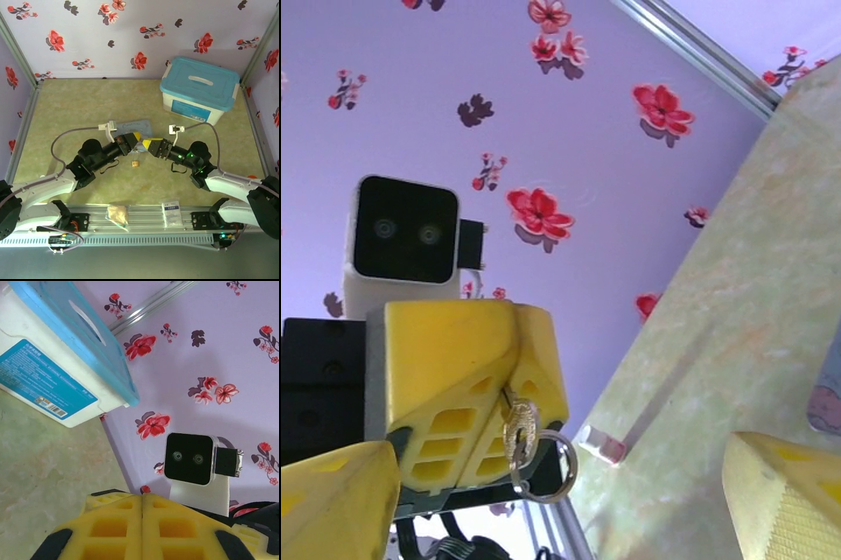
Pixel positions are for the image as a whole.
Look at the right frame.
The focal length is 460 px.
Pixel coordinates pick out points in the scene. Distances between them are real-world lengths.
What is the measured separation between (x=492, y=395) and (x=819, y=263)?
41.1cm

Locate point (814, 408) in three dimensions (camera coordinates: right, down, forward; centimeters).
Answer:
(13.5, 6.9, 24.3)

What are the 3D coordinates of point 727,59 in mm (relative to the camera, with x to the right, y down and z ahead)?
(278, -370, 761)

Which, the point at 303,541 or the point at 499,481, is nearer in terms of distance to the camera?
the point at 303,541

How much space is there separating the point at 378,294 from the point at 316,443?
6.1 centimetres

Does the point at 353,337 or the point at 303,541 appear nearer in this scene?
the point at 303,541

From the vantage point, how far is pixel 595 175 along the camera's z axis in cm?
75.4

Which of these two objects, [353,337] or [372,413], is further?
[353,337]

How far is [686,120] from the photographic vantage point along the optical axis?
30.68 inches

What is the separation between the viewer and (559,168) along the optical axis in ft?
2.436

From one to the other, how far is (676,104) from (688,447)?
0.576 meters

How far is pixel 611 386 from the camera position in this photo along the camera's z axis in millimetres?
671

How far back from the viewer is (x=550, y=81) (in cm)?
73.6

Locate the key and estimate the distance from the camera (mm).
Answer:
[521, 441], 117 mm

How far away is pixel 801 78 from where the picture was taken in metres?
0.699

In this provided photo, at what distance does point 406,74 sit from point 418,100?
4.2cm

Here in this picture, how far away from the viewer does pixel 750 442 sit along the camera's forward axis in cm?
8.3

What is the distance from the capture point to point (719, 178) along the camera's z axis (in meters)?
0.793
